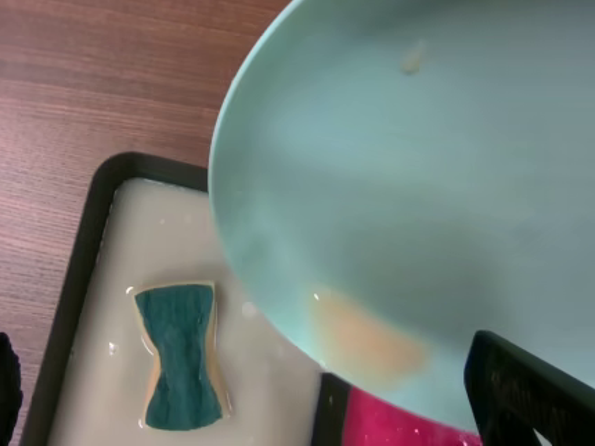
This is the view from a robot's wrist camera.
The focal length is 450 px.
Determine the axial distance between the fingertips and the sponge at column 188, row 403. ~0.123 m
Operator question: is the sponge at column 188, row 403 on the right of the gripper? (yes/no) no
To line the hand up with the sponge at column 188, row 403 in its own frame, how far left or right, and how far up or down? 0.033 m left, 0.166 m down
